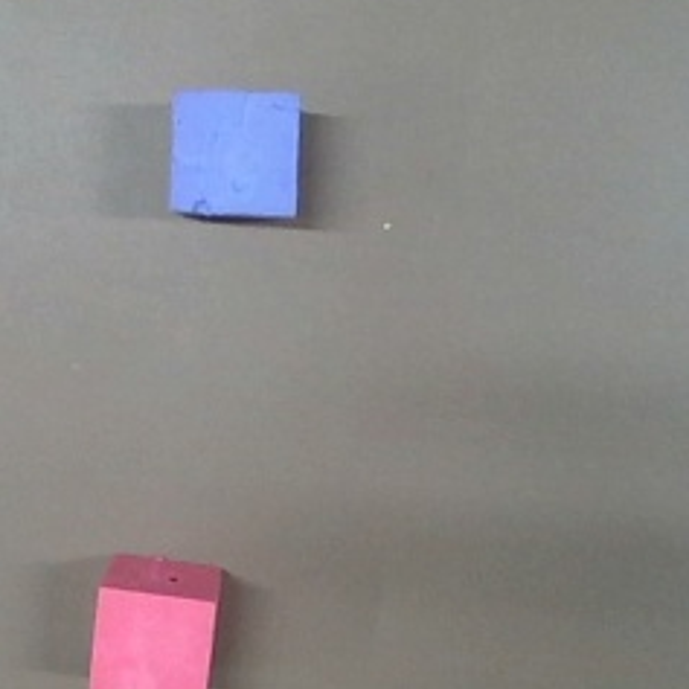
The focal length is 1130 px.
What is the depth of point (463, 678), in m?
0.619
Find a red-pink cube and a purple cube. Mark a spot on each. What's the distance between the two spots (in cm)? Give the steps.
Red-pink cube: at (155, 635), depth ~ 56.8 cm
Purple cube: at (236, 161), depth ~ 54.7 cm
Gap in the image plane ~ 23.9 cm
Depth gap = 56.8 - 54.7 = 2.1 cm
Total distance = sqrt(gap in the image plane**2 + depth gap**2) = sqrt(23.9**2 + 2.1**2) = 24.0 cm
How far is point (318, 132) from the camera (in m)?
0.597
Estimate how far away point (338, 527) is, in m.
0.616
